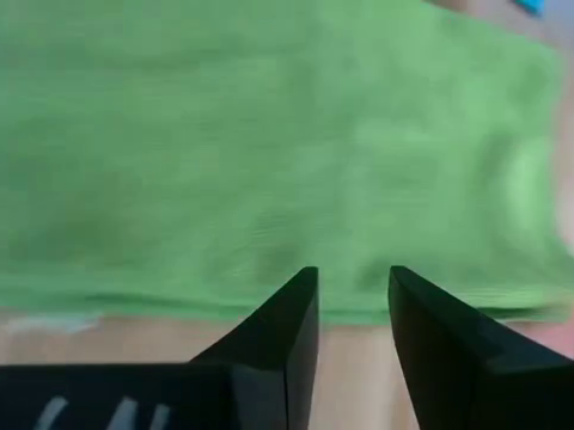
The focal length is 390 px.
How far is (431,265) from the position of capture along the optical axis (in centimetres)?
19.4

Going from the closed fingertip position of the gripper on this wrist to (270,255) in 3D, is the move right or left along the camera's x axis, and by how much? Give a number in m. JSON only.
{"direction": "left", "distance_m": 0.026}

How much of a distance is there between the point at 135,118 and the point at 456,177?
0.170 metres

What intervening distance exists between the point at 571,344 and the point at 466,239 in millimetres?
89

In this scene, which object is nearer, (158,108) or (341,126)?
(158,108)

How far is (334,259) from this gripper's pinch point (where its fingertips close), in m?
0.070

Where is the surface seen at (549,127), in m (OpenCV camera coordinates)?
(0.189, -0.063, 0.262)

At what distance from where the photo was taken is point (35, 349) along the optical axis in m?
0.132

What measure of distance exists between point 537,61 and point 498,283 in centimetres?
18.4

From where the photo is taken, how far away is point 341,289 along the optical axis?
0.174 metres

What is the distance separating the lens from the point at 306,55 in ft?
0.684

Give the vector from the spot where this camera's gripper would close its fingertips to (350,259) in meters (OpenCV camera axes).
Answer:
(0.011, 0.002, 0.072)

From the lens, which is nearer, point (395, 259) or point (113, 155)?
point (113, 155)

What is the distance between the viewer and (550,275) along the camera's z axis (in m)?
0.220

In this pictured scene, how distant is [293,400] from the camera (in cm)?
6.5

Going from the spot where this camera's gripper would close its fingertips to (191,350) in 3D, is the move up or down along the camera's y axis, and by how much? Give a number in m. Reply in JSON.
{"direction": "down", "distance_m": 0.032}

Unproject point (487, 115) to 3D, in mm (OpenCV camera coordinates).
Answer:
(131, -65, 242)

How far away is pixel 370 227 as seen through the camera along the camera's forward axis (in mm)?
189

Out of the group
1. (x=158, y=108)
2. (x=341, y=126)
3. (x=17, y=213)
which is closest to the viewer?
(x=17, y=213)

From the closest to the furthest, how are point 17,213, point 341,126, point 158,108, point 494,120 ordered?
point 17,213 → point 158,108 → point 341,126 → point 494,120

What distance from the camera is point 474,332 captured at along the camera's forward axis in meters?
0.064

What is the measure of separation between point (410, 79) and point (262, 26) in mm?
92

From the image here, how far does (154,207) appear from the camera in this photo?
159 millimetres

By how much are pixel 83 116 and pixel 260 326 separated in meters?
0.133

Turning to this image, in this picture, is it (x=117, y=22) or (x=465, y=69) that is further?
(x=465, y=69)

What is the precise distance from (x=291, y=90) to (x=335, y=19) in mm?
59

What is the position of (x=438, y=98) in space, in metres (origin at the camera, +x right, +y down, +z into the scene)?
(0.093, -0.072, 0.231)
